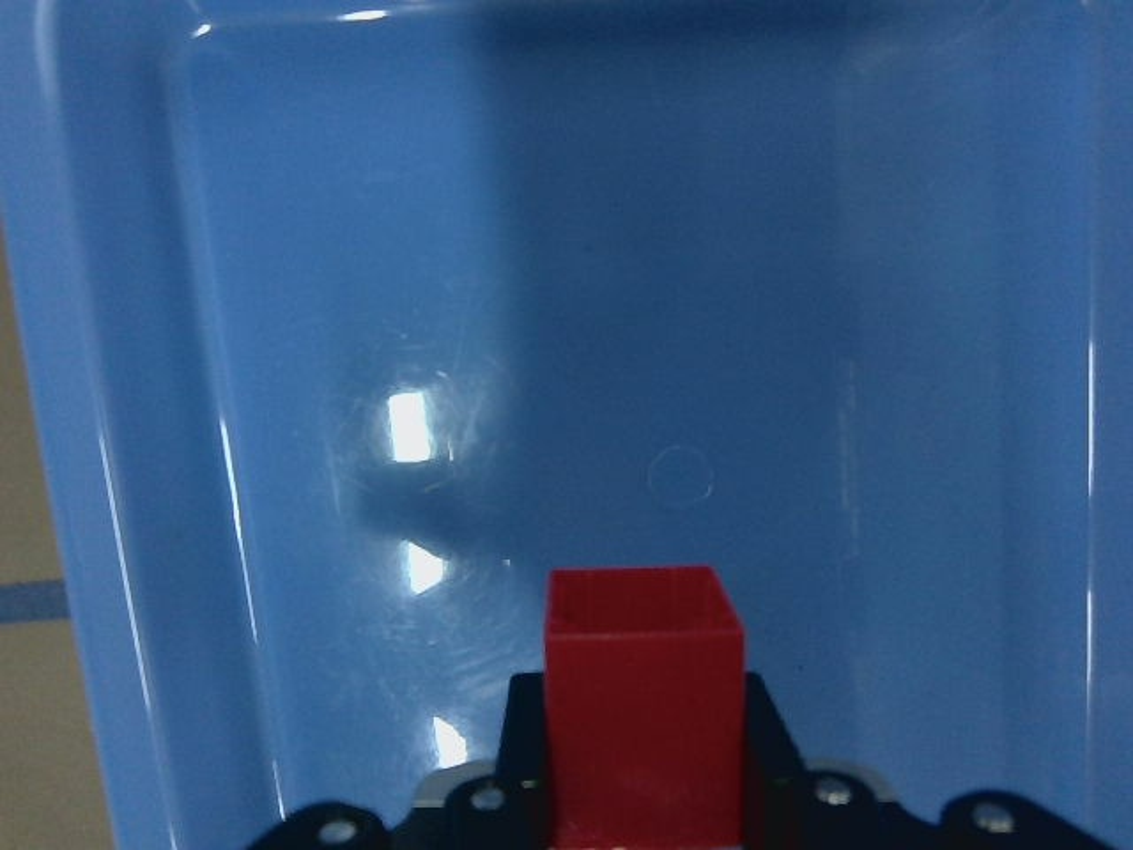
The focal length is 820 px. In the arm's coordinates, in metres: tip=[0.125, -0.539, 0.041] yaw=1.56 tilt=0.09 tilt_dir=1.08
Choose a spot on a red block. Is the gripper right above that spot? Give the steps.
Red block: pixel (641, 702)
Where the gripper would land: (634, 721)
Gap right in the picture ≈ -0.002 m
Gap up in the picture ≈ 0.018 m
Picture right, in the arm's axes = (cos(yaw), sin(yaw)) = (cos(1.56), sin(1.56)) = (0.011, 1.000)
Picture up, in the arm's axes = (-sin(yaw), cos(yaw)) = (-1.000, 0.011)
Move = gap right × picture right + gap up × picture up = -0.002 × (0.011, 1.000) + 0.018 × (-1.000, 0.011) = (-0.018, -0.002) m
New position = tip + move = (0.125, -0.539) + (-0.018, -0.002) = (0.107, -0.541) m
Distance to move = √((-0.018)² + (-0.002)²) = 0.018 m
Lined up (within 0.02 m)? 0.018 < 0.02, so yes
